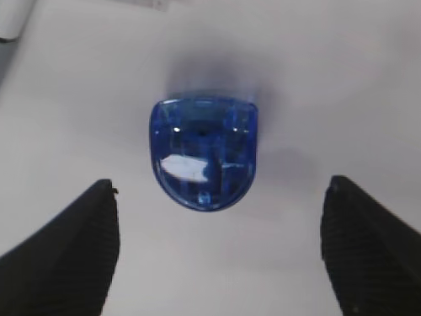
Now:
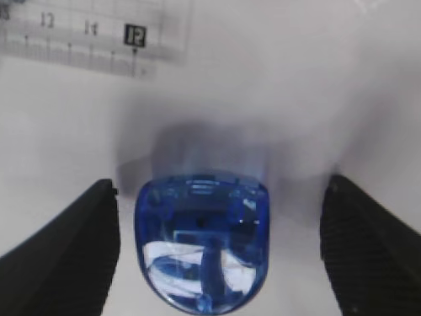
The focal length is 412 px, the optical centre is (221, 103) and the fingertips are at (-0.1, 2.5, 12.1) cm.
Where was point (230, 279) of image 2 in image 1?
[225, 178]
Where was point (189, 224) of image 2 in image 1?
[193, 135]
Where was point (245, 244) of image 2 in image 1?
[238, 149]
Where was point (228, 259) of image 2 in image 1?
[224, 162]
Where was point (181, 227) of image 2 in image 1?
[186, 135]
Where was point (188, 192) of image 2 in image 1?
[192, 106]
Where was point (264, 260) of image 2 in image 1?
[253, 164]
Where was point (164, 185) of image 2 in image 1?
[173, 103]
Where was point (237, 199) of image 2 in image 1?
[232, 112]
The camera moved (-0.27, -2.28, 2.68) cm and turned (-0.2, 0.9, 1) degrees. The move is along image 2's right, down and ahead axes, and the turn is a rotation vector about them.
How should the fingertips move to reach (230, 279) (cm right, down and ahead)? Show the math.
Same point in image 1: (225, 178)
Lens distortion: small
With the camera's turn undone = (225, 178) rotated by (0.2, -0.9, -1) degrees = (220, 176)
Disparity in y = 176 − 279 = -103 px
Pixels from centre = 176 − 103 = 73 px
Depth = (focal length × move down − pixels from centre × move ahead) ÷ disparity = (412 × (-2.28) − 73 × 2.68) ÷ (-103) = (-939.36 − 195.64) ÷ (-103) = -1135 ÷ (-103) = 11.0 cm
Right of the camera = (x − centre x) × depth ÷ focal length = (230 − 221) × 11.0 ÷ 412 = 0.2 cm
Down from the camera = (y − centre y) × depth ÷ focal length = (279 − 103) × 11.0 ÷ 412 = 4.7 cm
Offset = (right, down, depth) − fingertips = (0.2, 4.7, 11.0) − (-0.1, 2.5, 12.1) = (0.3, 2.2, -1.1) cm
Would the fingertips close on that exact spot? maybe
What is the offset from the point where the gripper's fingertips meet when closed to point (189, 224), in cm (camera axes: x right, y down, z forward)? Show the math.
Same point in image 1: (193, 135)
Lens distortion: small
With the camera's turn undone = (193, 135) rotated by (0.2, -0.9, -1) degrees = (187, 134)
Disparity in y = 134 − 224 = -90 px
Pixels from centre = 134 − 103 = 31 px
Depth = (focal length × move down − pixels from centre × move ahead) ÷ disparity = (412 × (-2.28) − 31 × 2.68) ÷ (-90) = (-939.36 − 83.08) ÷ (-90) = -1022.44 ÷ (-90) = 11.4 cm
Right of the camera = (x − centre x) × depth ÷ focal length = (189 − 221) × 11.4 ÷ 412 = -0.9 cm
Down from the camera = (y − centre y) × depth ÷ focal length = (224 − 103) × 11.4 ÷ 412 = 3.3 cm
Offset = (right, down, depth) − fingertips = (-0.9, 3.3, 11.4) − (-0.1, 2.5, 12.1) = (-0.8, 0.8, -0.7) cm
Would the fingertips close on that exact spot? yes
